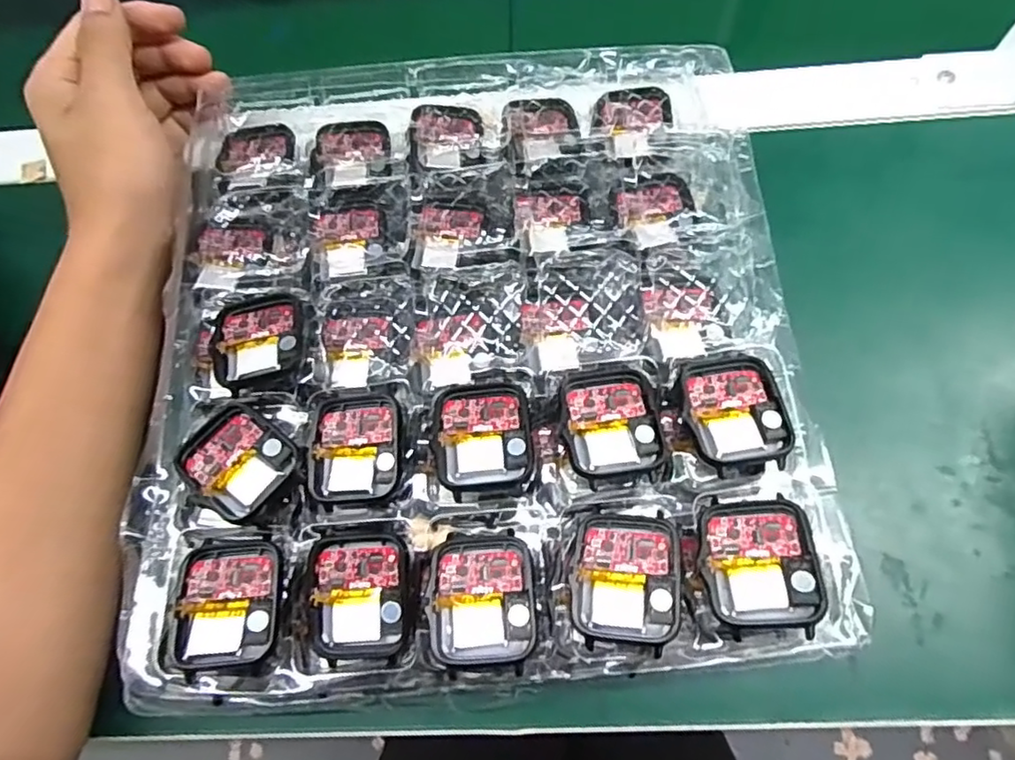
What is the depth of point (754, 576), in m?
0.209
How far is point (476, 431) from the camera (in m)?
0.241
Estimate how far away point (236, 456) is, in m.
0.245
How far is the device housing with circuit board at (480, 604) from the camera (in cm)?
22.7
